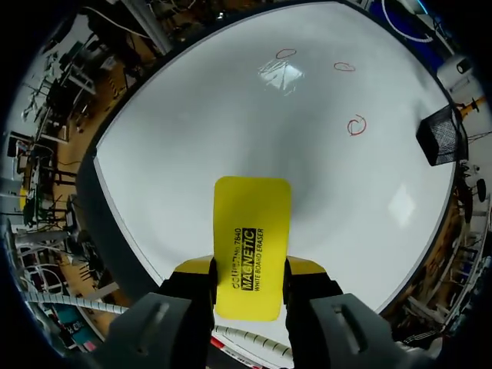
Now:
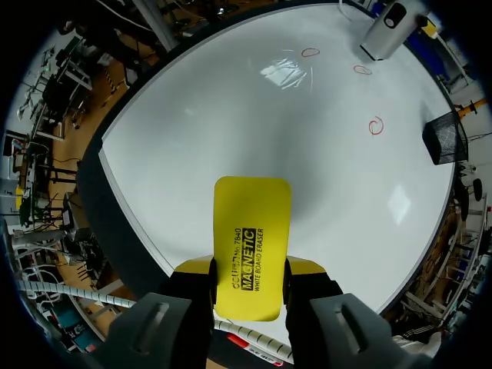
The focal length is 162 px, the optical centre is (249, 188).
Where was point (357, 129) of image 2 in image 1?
[333, 130]
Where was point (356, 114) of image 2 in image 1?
[333, 114]
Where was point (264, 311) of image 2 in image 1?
moved
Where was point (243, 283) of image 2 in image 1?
moved
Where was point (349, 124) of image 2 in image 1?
[323, 125]
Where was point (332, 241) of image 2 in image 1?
[301, 250]
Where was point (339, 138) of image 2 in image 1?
[310, 141]
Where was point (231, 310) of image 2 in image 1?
moved
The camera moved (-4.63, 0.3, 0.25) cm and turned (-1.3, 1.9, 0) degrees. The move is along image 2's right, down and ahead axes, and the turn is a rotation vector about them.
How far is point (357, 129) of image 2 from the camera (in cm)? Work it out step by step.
In image 1: (333, 130)
Lens distortion: too large to triangulate
Estimated depth ≈ 17.3 cm
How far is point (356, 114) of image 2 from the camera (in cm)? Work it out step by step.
In image 1: (333, 114)
Lens distortion: too large to triangulate
Estimated depth ≈ 17.3 cm
